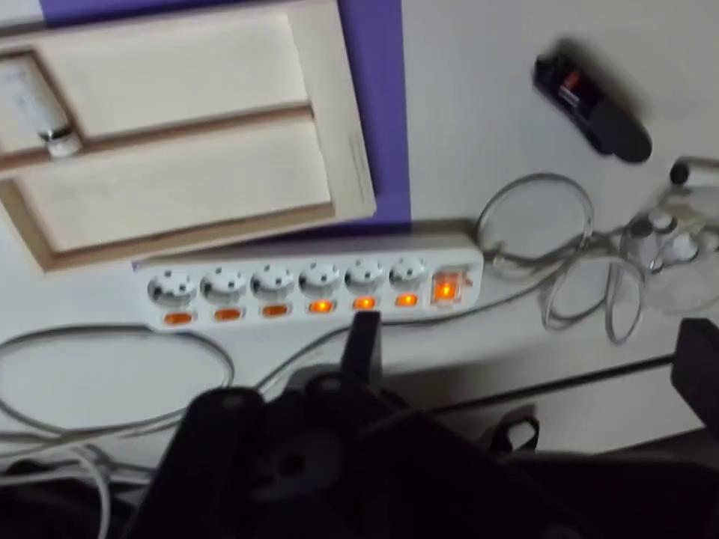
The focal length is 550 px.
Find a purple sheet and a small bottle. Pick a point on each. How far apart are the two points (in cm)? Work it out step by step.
Purple sheet: pixel (387, 113), depth ≈ 47.8 cm
Small bottle: pixel (34, 100), depth ≈ 39.4 cm
Difference in the image plane ≈ 24.7 cm
Depth difference = 47.8 - 39.4 = 8.4 cm
Distance = sqrt(difference in the image plane^2 + depth difference^2) = sqrt(24.7^2 + 8.4^2) = 26.1 cm
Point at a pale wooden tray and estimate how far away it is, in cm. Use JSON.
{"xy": [355, 157], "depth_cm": 47.8}
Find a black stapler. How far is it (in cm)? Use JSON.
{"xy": [592, 108], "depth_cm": 47.8}
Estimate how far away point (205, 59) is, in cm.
42.0
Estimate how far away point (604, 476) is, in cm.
9.2
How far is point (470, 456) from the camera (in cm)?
8.7
